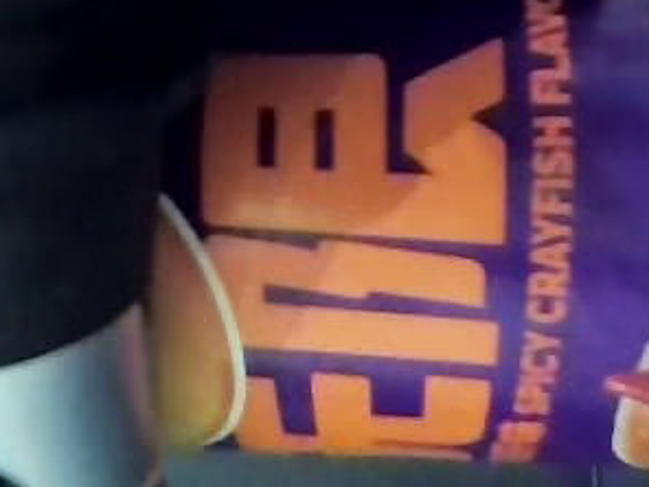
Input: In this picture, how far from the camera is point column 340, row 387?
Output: about 3.1 inches
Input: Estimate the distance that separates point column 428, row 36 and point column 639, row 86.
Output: about 0.9 inches
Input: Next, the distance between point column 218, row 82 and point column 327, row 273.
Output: about 1.0 inches
